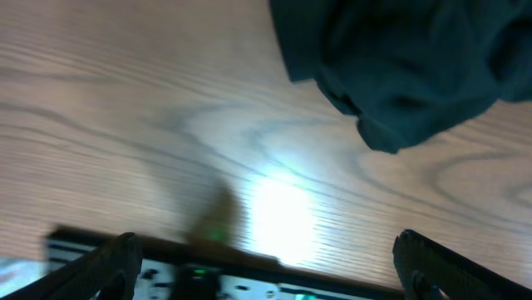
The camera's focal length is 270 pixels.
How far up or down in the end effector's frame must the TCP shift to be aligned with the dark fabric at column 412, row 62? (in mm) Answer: Up: 41 millimetres
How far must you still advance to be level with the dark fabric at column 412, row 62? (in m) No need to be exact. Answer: 0.15 metres
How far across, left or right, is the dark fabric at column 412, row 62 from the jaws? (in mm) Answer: Right: 114 millimetres
